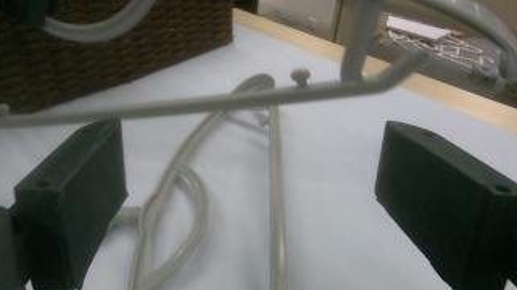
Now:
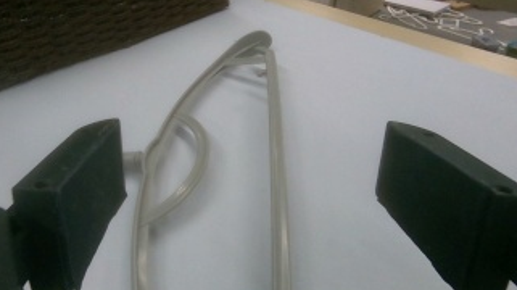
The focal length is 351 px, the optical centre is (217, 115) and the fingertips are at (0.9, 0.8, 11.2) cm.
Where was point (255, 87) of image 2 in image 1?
[256, 134]
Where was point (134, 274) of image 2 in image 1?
out of view
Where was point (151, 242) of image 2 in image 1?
out of view
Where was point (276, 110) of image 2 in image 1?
[277, 160]
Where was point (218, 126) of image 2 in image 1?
[217, 178]
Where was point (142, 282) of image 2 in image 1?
out of view
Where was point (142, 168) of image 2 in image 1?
[139, 226]
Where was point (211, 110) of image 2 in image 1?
[212, 159]
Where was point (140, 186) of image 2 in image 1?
[137, 247]
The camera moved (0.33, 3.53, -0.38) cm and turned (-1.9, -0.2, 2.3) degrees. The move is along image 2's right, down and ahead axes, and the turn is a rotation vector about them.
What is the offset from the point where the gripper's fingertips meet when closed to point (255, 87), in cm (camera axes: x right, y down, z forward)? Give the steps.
Same point in image 1: (256, 134)
Lens distortion: small
Corrected for the turn = (256, 134) rotated by (1.9, 0.2, -2.3) degrees = (258, 121)
Parallax in y = 121 − 87 = 34 px
Pixels from centre = 121 − 115 = 6 px
Depth = (focal length × move down − pixels from centre × move ahead) ÷ parallax = (351 × 3.53 − 6 × (-0.38)) ÷ 34 = (1239.03 − (-2.28)) ÷ 34 = 1241.31 ÷ 34 = 36.5 cm
Right of the camera = (x − centre x) × depth ÷ focal length = (255 − 217) × 36.5 ÷ 351 = 4.0 cm
Down from the camera = (y − centre y) × depth ÷ focal length = (87 − 115) × 36.5 ÷ 351 = -2.9 cm
Offset = (right, down, depth) − fingertips = (4.0, -2.9, 36.5) − (0.9, 0.8, 11.2) = (3.1, -3.7, 25.3) cm
Is that point where the fingertips would close? no
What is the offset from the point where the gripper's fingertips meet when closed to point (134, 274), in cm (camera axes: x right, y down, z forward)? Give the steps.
Same point in image 1: out of view, so can't triangulate
Estimated depth ≈ 20.3 cm
Right of the camera = (x − centre x) × depth ÷ focal length = (134 − 217) × 20.3 ÷ 351 = -4.8 cm
Down from the camera = (y − centre y) × depth ÷ focal length = (274 − 115) × 20.3 ÷ 351 = 9.2 cm
Offset = (right, down, depth) − fingertips = (-4.8, 9.2, 20.3) − (0.9, 0.8, 11.2) = (-5.7, 8.4, 9.1) cm
Is that point where the fingertips would close? no
